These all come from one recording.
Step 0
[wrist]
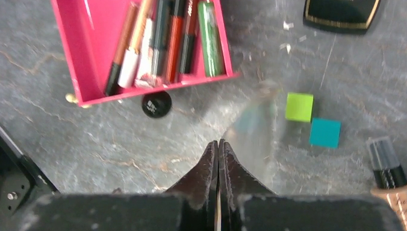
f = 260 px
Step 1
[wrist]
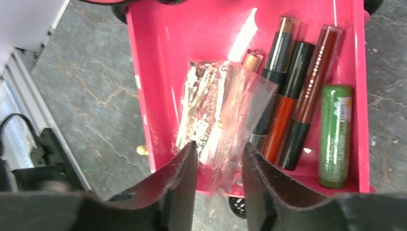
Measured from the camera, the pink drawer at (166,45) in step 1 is 23.8 centimeters away.
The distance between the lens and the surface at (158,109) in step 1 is 23.7 centimeters.
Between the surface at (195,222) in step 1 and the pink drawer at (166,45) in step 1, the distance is 19.3 centimeters.
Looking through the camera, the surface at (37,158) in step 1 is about 45.1 centimeters away.
